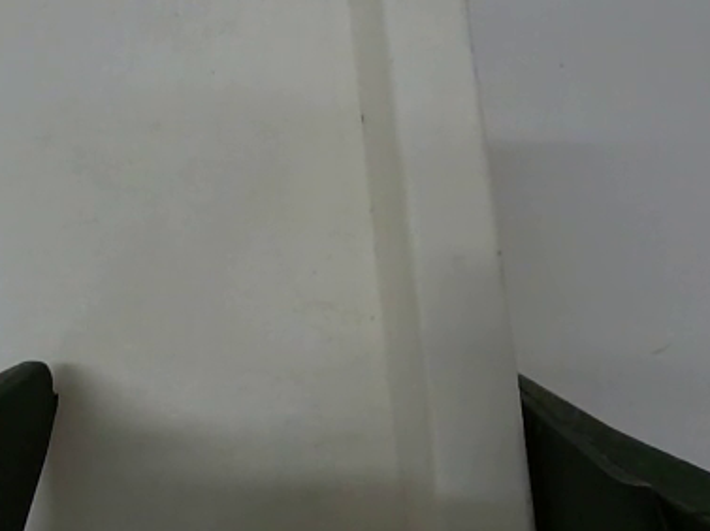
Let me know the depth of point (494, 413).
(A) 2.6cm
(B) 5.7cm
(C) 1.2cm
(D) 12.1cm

D

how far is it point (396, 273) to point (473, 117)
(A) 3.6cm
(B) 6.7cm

A

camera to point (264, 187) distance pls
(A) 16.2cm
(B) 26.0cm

A

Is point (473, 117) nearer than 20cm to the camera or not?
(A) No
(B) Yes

B

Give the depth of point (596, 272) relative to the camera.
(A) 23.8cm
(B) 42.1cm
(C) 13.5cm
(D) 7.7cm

B

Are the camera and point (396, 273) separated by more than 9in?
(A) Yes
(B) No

B

